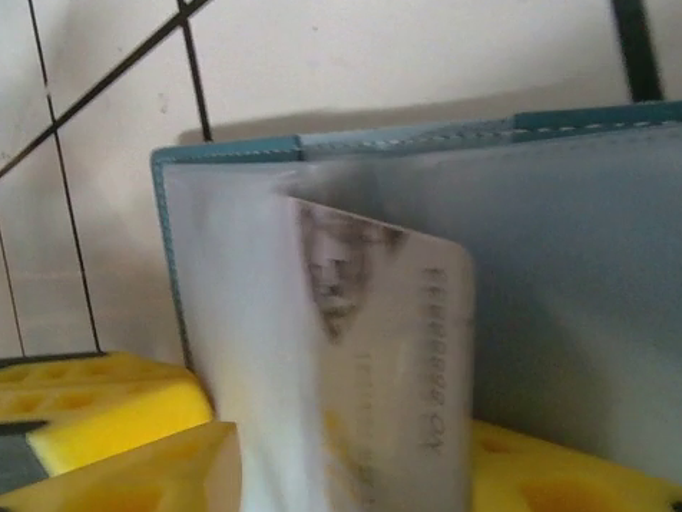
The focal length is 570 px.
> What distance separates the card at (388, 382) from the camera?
about 3.1 inches
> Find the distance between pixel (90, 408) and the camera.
about 5.1 inches
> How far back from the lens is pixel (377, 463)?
about 3.2 inches
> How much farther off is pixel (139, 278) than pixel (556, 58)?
about 4.0 inches
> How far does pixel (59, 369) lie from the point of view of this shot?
about 6.1 inches
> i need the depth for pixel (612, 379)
about 3.1 inches
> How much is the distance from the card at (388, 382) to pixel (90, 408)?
about 3.3 inches
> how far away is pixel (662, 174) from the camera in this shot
about 2.7 inches
